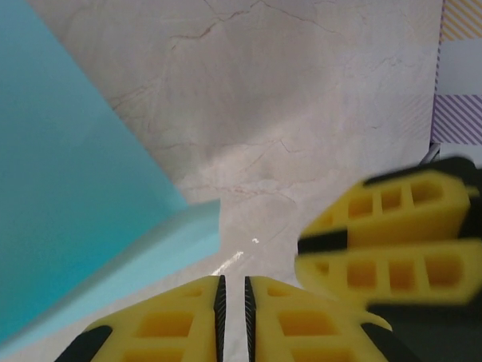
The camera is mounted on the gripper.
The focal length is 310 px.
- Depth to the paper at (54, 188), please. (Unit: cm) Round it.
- 12 centimeters
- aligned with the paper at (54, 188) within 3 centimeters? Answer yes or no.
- No
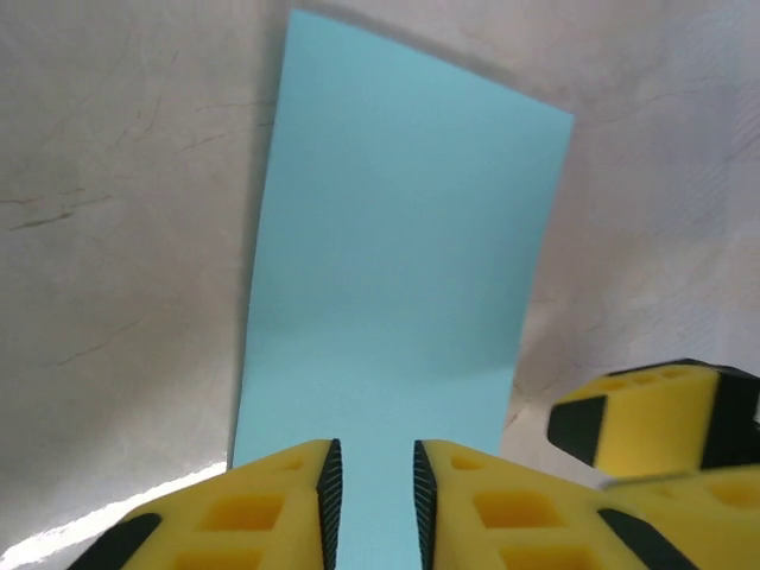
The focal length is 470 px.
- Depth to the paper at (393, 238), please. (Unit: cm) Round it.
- 14 centimeters
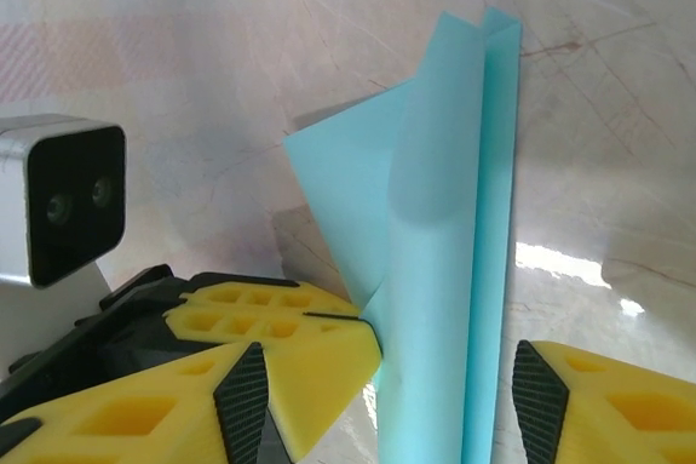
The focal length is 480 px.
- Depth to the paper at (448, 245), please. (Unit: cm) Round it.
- 11 centimeters
